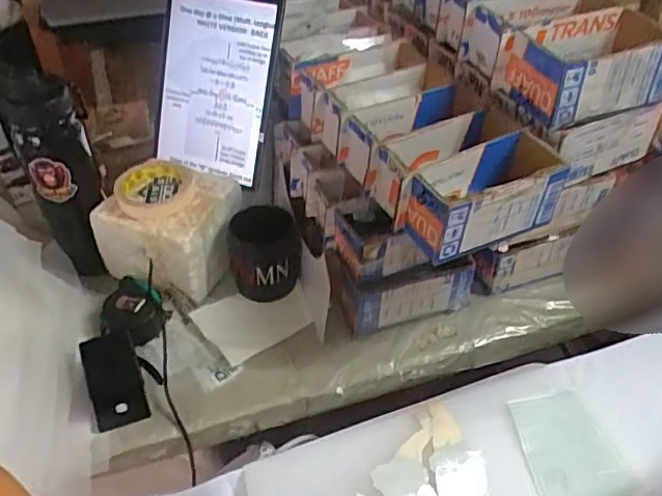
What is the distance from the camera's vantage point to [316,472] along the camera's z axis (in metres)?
0.452

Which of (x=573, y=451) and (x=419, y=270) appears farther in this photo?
(x=419, y=270)

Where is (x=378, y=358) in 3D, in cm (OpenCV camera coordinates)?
(5.6, 13.1, 70.8)

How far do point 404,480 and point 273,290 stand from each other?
0.356 metres

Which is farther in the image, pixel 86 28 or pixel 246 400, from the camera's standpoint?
pixel 86 28

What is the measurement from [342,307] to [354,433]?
275 mm

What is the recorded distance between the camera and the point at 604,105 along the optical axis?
0.642 m

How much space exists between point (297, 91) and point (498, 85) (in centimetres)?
24.3

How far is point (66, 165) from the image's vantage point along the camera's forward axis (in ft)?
2.322

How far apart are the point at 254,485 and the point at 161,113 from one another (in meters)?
0.583

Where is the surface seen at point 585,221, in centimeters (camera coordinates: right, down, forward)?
(32.0, -3.3, 75.3)

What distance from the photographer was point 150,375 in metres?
0.686

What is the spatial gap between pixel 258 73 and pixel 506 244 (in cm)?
37.1

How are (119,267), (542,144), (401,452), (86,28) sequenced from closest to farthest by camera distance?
(401,452), (542,144), (119,267), (86,28)

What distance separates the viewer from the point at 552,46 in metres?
0.666

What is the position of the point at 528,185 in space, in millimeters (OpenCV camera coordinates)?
(191, -61, 577)

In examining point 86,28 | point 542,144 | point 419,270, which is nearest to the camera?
point 542,144

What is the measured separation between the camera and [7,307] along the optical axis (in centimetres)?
64.2

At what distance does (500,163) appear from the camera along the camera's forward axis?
634 mm

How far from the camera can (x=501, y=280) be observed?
0.772 meters

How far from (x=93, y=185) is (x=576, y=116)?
564 mm

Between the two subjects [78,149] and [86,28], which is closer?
[78,149]

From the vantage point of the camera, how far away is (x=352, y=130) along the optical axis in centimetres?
64.9
